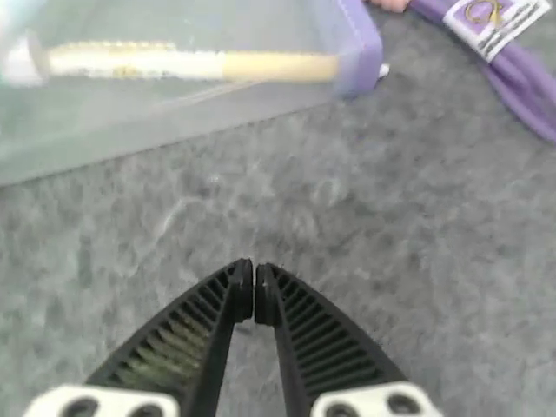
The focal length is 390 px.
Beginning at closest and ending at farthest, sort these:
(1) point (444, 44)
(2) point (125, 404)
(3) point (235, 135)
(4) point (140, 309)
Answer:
(2) point (125, 404) < (4) point (140, 309) < (3) point (235, 135) < (1) point (444, 44)

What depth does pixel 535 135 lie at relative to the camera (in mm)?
180

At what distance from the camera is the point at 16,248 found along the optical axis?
0.465 ft

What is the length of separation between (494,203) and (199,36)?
0.483ft

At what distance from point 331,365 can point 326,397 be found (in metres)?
0.013

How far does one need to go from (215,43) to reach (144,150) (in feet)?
0.190

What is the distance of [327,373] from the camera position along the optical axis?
0.084 meters

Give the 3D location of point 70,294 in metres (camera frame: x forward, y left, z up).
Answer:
(0.140, 0.077, -0.030)

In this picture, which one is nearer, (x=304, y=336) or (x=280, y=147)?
(x=304, y=336)

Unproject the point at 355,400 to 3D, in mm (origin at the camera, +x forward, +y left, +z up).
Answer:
(73, -13, -36)

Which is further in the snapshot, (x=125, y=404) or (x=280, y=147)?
(x=280, y=147)

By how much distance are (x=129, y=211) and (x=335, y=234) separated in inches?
3.16

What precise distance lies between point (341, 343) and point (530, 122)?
15.1cm

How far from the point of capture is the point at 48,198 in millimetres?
147

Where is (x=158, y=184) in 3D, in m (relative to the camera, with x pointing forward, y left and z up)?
(0.153, 0.050, 0.010)

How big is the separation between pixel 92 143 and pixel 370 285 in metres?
0.122

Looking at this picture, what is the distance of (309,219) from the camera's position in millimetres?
157

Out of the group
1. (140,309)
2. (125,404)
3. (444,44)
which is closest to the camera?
(125,404)

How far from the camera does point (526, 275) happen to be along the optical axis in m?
0.162

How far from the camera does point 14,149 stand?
0.150 metres

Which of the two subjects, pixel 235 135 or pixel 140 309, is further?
pixel 235 135

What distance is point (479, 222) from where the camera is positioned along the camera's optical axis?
0.544 ft

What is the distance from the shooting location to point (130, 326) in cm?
14.0
